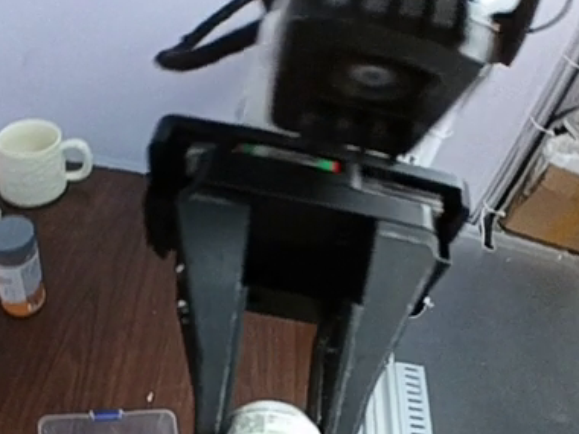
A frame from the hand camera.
[request] Give me the depth of the spot at [311, 14].
A) 1.4in
B) 3.0in
[reply] B
[request] Give me the depth of the spot at [23, 328].
A) 19.8in
B) 11.2in
[reply] A
[request] Give me the depth of the spot at [495, 325].
A) 15.4in
B) 8.8in
C) 26.9in
D) 47.0in
[reply] C
[request] Give me the depth of the spot at [471, 273].
A) 29.8in
B) 17.5in
C) 50.8in
D) 10.3in
[reply] A
[request] Give me the depth of the spot at [441, 351].
A) 24.5in
B) 46.8in
C) 89.4in
[reply] A
